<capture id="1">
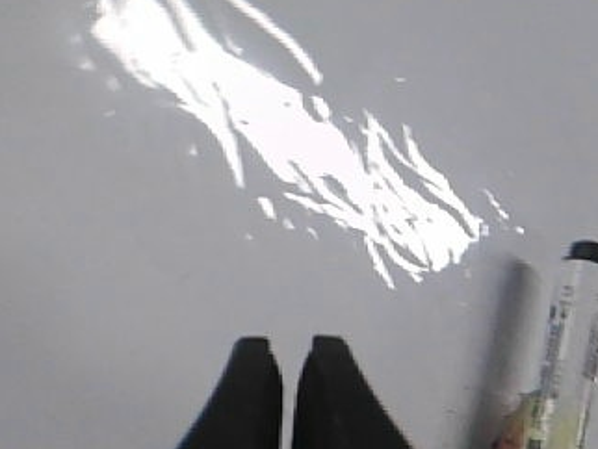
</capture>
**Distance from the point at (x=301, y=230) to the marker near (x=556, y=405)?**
about 9.4 cm

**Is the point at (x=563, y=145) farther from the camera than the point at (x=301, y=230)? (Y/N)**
Y

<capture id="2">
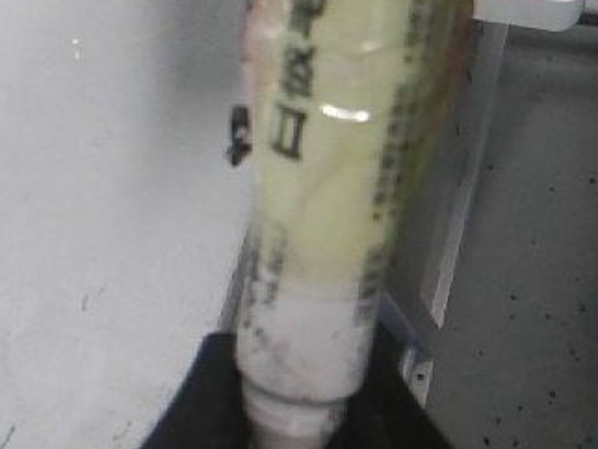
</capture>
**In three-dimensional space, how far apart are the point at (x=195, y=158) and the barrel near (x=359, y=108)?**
about 11.5 cm

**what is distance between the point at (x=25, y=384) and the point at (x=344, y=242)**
about 10.2 cm

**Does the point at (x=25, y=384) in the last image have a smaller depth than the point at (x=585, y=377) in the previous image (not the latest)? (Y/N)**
Y

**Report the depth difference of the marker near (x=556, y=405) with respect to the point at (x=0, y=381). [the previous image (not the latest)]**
about 6.6 cm

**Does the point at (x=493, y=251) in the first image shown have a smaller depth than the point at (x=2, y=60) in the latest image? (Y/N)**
N

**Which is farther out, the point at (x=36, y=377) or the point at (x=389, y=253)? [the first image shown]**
the point at (x=389, y=253)

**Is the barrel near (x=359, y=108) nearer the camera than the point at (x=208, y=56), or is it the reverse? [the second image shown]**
the barrel near (x=359, y=108)

